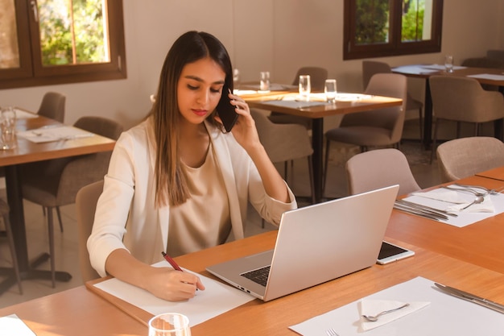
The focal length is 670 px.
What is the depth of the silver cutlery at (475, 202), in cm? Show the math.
Opposite edges: (461, 209), (485, 195)
Physical size: about 9.7 cm
Size in the image = sqrt((485 - 461)^2 + (209 - 195)^2) = 28 px
Depth = focal length * physical size / size in the image = 670 * 9.7 / 28 = 232.1 cm
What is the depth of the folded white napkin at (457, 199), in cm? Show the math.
Opposite edges: (412, 195), (491, 202)
Physical size: about 27.8 cm
Size in the image = sqrt((491 - 412)^2 + (202 - 195)^2) = 79 px
Depth = focal length * physical size / size in the image = 670 * 27.8 / 79 = 235.8 cm
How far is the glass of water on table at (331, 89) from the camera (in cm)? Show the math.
Opposite edges: (330, 79), (330, 103)
Physical size: about 16.0 cm
Size in the image = 103 - 79 = 24 px
Depth = focal length * physical size / size in the image = 670 * 16.0 / 24 = 446.7 cm
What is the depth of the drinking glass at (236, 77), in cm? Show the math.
Opposite edges: (235, 68), (235, 89)
Physical size: about 17.1 cm
Size in the image = 89 - 68 = 21 px
Depth = focal length * physical size / size in the image = 670 * 17.1 / 21 = 545.6 cm
